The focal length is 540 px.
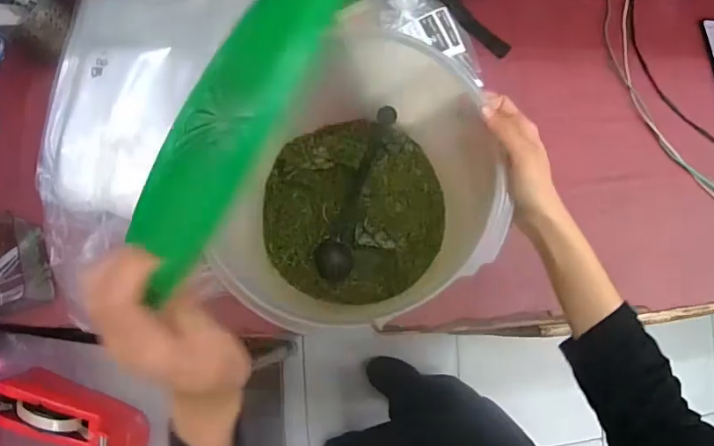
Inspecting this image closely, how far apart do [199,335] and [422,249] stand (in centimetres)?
38.9

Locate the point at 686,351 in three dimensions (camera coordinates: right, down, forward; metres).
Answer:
(0.968, 0.410, 1.373)

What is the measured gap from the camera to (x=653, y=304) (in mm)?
599

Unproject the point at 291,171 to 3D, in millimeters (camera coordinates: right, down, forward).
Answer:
(-73, -57, 601)

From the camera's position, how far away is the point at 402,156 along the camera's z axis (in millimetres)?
615

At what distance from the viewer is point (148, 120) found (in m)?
0.645

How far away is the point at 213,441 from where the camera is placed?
0.947 ft

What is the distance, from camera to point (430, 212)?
2.002ft

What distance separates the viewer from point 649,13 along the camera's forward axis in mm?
694

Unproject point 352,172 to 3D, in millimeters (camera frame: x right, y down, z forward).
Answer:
(-5, -56, 608)

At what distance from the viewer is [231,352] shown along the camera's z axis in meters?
0.271

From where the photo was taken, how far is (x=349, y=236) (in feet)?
1.987

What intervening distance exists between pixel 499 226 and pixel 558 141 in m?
0.281

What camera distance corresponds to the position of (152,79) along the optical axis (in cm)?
65.4
